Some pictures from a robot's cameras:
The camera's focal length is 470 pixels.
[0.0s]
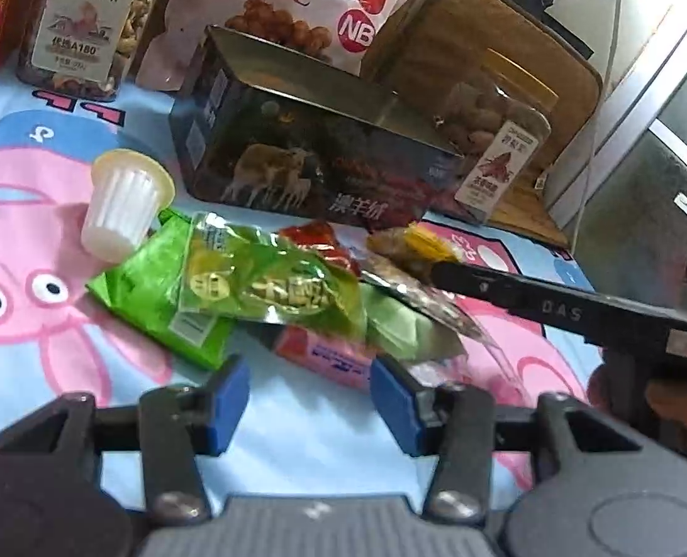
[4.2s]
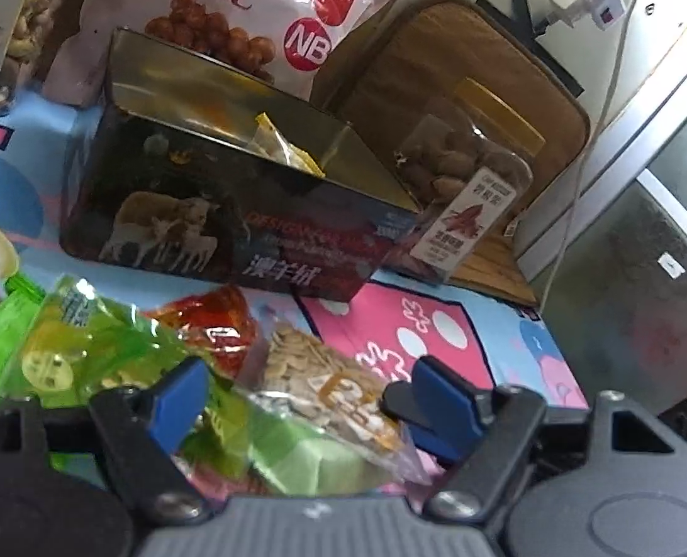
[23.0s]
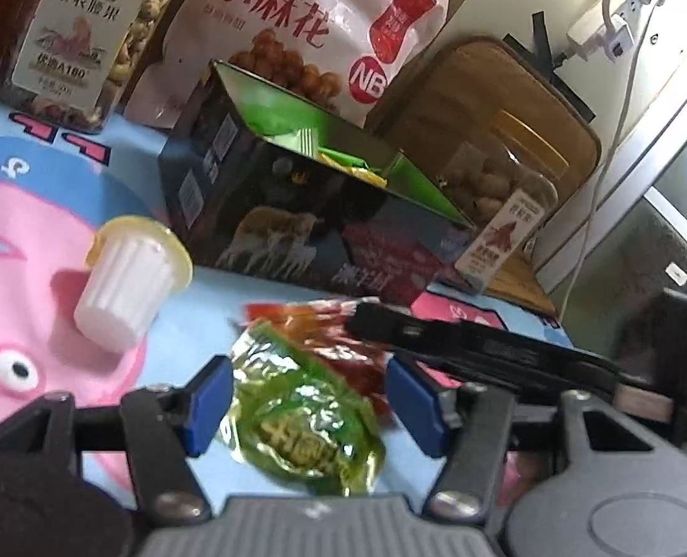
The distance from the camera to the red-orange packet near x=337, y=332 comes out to 246 millimeters.
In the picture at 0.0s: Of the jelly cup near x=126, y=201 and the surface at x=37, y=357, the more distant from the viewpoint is the jelly cup near x=126, y=201.
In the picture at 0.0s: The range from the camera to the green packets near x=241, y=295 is 205 millimeters.
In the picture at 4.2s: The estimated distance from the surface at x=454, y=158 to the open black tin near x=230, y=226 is 199 millimeters.
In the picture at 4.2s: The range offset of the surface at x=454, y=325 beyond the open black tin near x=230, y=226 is 172 millimeters.
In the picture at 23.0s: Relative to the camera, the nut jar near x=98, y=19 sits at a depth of 222 millimeters.
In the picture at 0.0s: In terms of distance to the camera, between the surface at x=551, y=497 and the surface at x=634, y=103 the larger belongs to the surface at x=634, y=103.
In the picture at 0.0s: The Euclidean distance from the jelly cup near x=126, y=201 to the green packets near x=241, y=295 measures 71 millimeters.
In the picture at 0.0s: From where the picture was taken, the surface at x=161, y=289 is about 197 millimeters away.
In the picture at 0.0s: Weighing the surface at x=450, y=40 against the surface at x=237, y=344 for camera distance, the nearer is the surface at x=237, y=344.
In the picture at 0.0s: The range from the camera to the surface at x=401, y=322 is 231 millimeters.
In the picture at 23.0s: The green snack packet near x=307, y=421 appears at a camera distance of 192 millimeters.
